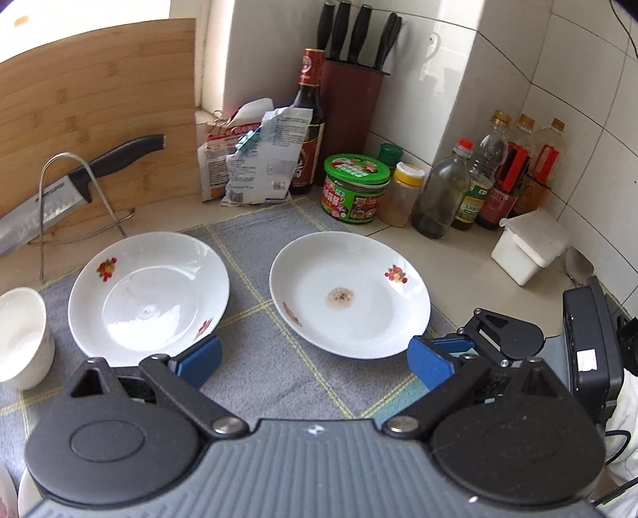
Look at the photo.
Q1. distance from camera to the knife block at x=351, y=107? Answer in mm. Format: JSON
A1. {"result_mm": 437}

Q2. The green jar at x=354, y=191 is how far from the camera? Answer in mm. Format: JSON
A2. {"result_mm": 417}

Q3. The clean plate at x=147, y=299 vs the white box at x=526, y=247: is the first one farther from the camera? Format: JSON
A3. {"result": false}

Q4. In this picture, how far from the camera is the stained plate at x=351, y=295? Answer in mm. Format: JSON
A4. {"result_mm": 348}

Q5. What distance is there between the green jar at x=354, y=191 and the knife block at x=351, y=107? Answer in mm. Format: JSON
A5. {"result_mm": 156}

